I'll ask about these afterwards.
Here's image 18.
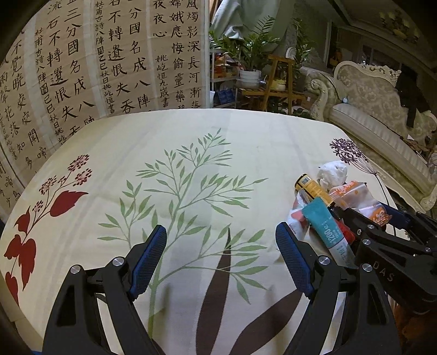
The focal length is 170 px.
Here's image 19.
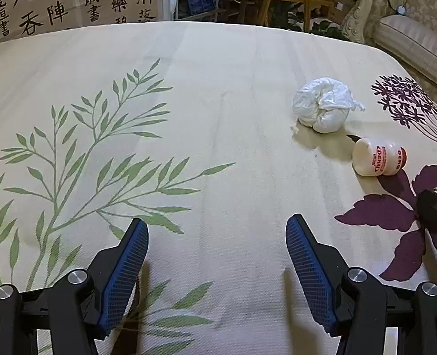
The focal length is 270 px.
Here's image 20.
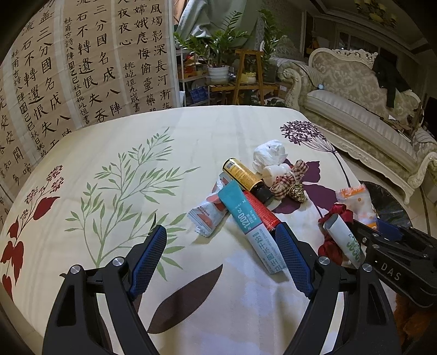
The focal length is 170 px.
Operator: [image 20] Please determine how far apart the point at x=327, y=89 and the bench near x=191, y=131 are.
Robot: ~197.9 cm
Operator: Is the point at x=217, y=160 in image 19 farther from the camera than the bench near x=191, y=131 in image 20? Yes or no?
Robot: No
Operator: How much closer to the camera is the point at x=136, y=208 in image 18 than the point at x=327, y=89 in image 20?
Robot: 125.3 cm
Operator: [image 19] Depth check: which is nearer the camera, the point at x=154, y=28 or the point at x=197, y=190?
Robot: The point at x=197, y=190
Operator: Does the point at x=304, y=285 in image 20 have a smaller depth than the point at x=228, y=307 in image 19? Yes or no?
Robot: Yes
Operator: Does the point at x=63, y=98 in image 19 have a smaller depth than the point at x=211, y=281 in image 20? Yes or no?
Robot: No
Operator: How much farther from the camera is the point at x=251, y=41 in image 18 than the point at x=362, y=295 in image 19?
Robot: 74.1 cm
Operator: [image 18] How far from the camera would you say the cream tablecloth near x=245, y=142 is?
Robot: ~27.5 cm
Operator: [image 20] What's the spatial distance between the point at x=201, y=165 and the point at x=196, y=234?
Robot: ~10.4 cm
